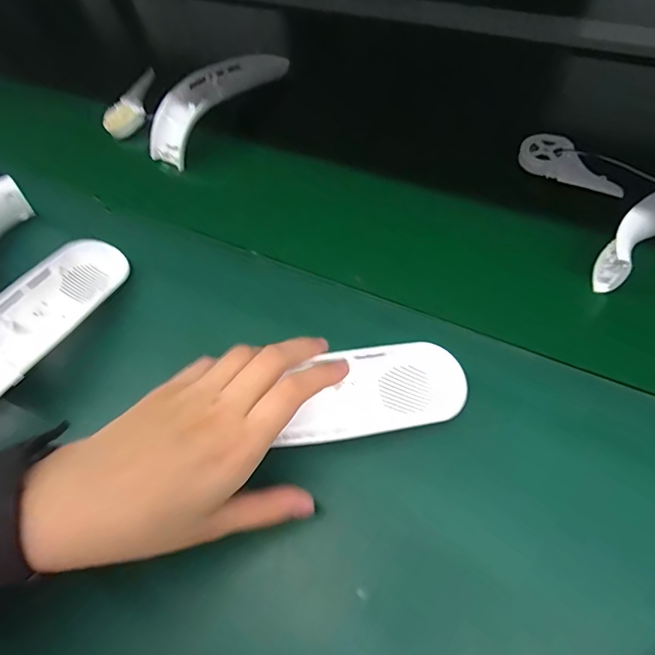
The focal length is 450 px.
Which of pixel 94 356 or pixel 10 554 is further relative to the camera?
pixel 94 356

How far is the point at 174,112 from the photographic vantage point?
0.470 meters

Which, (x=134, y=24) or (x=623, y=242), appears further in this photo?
(x=134, y=24)

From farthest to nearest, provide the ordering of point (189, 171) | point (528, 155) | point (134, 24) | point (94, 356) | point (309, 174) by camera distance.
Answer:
1. point (134, 24)
2. point (309, 174)
3. point (189, 171)
4. point (528, 155)
5. point (94, 356)

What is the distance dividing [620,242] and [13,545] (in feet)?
1.292

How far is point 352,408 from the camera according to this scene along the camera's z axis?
0.290 metres

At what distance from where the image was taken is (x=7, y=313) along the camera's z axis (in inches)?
13.04

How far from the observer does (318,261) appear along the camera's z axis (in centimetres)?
72.6

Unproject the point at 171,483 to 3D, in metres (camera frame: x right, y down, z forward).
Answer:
(-0.071, 0.071, 0.205)

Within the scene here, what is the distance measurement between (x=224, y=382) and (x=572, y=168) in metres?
0.363

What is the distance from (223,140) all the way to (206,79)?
0.074 metres

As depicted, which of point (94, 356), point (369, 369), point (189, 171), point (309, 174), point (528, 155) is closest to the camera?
point (369, 369)

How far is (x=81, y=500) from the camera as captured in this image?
0.632 ft

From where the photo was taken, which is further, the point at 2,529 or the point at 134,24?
the point at 134,24

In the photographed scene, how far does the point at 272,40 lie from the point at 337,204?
3.257 feet

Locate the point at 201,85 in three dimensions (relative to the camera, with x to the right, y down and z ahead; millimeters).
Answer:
(-135, -261, 481)

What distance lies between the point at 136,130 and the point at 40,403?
332mm

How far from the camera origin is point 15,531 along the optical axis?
0.186m

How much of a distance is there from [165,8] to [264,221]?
0.993m

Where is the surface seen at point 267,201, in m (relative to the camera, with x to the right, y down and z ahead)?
(-0.086, -0.180, 0.639)

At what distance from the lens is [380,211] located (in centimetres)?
74.1

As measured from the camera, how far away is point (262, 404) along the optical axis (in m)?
0.233

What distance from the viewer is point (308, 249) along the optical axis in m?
0.708
